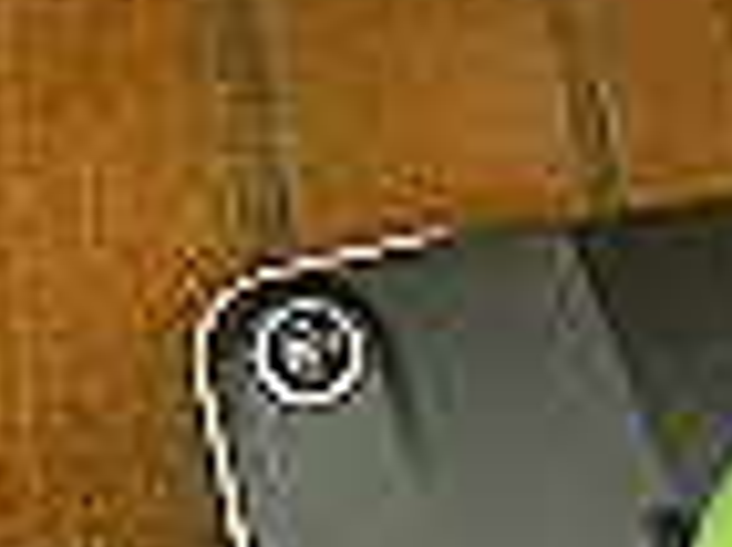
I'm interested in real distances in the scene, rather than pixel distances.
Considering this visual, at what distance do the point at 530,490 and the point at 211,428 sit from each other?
168 millimetres

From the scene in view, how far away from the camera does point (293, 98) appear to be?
34.44 inches

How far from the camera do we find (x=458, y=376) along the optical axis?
1.674 ft

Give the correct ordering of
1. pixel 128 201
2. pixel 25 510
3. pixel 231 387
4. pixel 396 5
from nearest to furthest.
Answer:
1. pixel 231 387
2. pixel 25 510
3. pixel 128 201
4. pixel 396 5

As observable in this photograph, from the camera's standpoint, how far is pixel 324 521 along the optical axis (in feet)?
1.542

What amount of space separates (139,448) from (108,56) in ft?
1.121

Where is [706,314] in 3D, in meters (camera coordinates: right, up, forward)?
(0.224, -0.027, 0.592)

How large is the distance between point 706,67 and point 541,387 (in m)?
0.616

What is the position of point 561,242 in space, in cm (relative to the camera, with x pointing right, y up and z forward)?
(12.0, 1.9, 56.5)

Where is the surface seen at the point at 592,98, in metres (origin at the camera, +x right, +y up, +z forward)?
(0.232, 0.179, 0.941)

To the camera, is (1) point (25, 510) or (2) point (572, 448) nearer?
(2) point (572, 448)

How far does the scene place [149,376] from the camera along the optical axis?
0.765m

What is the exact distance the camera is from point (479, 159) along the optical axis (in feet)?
2.923

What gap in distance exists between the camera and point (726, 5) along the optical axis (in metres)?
1.021

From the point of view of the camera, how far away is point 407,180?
0.869 metres

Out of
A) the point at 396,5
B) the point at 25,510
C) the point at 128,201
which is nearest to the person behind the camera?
the point at 25,510

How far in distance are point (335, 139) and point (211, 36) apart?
142mm

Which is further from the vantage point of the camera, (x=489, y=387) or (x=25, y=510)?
(x=25, y=510)

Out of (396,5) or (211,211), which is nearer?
(211,211)

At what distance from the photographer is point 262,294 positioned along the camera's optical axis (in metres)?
0.513

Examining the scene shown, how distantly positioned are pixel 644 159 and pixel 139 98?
0.481m

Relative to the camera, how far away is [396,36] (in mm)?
919

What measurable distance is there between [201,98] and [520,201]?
30.2cm
